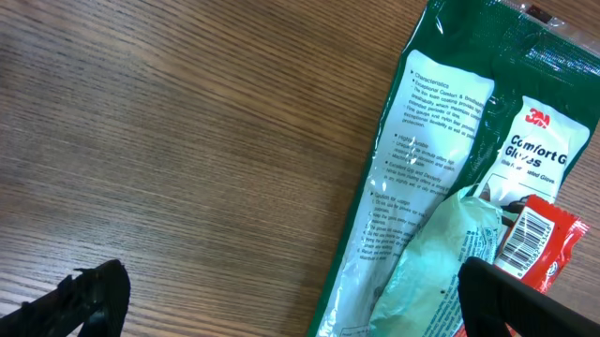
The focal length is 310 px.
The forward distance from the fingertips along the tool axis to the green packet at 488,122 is 3.6 inches.
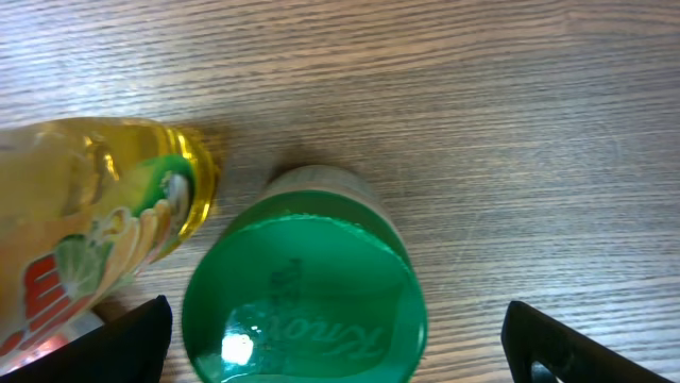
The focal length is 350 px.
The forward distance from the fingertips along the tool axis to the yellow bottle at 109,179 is 0.5 inches.
